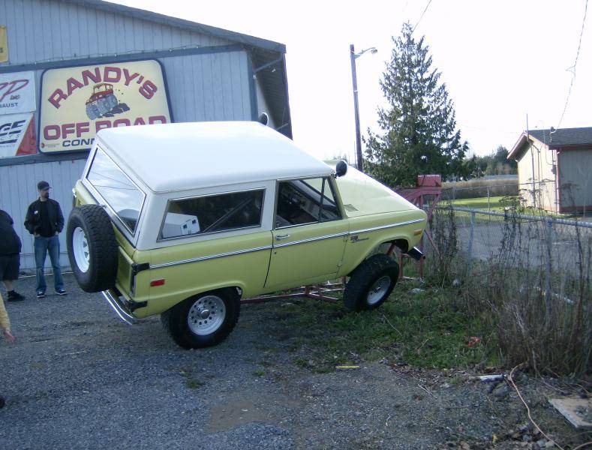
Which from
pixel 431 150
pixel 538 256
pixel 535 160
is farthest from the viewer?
pixel 431 150

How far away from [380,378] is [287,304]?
286 centimetres

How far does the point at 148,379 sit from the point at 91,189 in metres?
2.36

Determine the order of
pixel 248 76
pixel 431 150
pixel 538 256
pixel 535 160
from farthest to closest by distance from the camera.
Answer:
pixel 431 150 > pixel 535 160 > pixel 248 76 > pixel 538 256

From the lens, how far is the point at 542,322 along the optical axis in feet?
17.5

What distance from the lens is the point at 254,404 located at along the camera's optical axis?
493 centimetres

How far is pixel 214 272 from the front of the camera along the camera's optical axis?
5.84 m

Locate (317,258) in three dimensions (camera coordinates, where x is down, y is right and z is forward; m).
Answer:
(0.38, 0.24, 6.59)

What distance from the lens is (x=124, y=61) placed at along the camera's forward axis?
12.1 metres

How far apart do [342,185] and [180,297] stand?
2854 mm

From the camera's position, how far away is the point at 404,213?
7.42m

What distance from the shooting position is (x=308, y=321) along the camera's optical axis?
7.29 meters

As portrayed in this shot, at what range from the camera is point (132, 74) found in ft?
39.5

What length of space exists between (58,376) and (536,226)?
16.9ft

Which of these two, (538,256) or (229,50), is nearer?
(538,256)

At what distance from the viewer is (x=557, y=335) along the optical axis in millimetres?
5160

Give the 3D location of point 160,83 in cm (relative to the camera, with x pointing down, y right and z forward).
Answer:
(-296, -284, 1199)

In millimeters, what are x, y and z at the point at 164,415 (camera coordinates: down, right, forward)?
(1554, -1069, 4672)

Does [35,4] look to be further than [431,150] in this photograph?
No

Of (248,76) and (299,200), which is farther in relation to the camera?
(248,76)

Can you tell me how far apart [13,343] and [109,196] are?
6.84 feet

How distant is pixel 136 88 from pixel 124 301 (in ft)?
24.1

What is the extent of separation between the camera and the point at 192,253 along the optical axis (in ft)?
18.5
